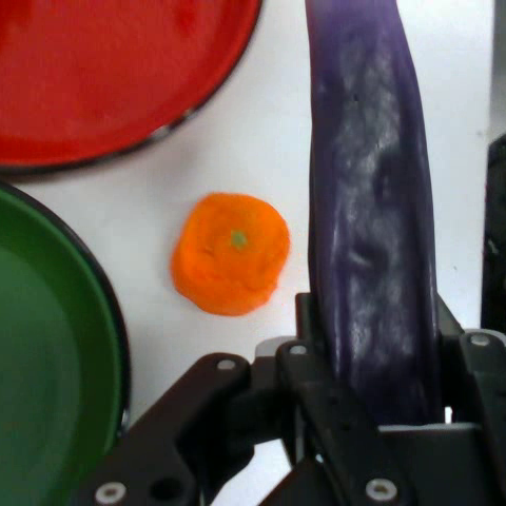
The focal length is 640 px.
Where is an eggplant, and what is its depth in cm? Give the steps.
Position in the image: (375, 211)
Opposite edges: (310, 214), (432, 208)
Size in the image = √((432 − 310)² + (214 − 208)²) = 122 px
True size ≈ 3.2 cm
Depth = focal length × true size ÷ size in the image = 640 × 3.2 ÷ 122 = 16.8 cm
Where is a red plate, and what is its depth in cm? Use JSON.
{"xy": [86, 74], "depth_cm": 35.5}
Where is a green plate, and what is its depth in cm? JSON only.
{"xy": [1, 349], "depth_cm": 31.5}
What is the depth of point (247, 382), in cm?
14.5
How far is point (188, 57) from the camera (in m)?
0.360
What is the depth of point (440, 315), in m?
0.171
